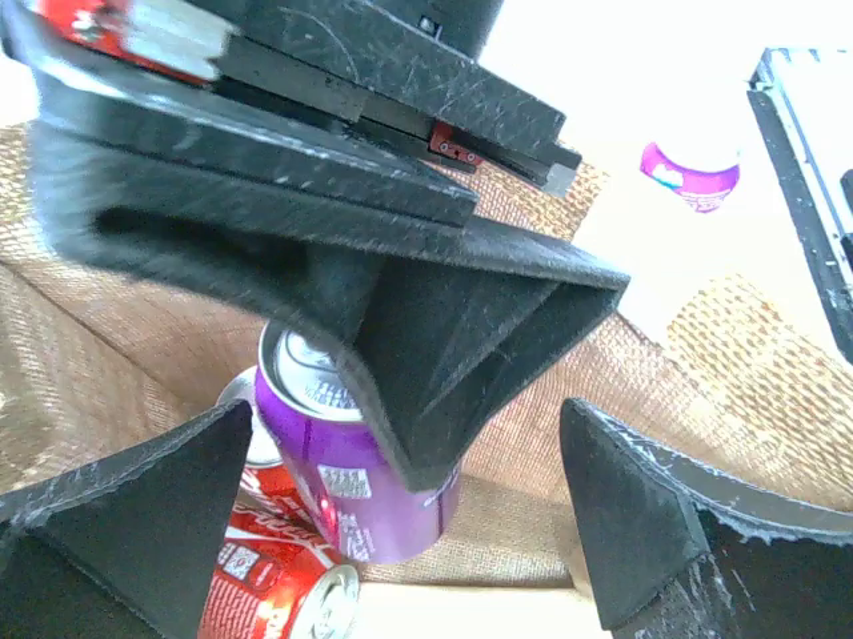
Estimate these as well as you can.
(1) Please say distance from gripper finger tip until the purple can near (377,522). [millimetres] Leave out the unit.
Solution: 44
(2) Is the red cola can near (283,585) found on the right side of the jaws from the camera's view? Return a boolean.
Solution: false
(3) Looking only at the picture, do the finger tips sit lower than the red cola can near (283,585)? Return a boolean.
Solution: false
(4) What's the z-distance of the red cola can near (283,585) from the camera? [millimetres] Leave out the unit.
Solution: 228
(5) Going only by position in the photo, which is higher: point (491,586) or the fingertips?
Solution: the fingertips
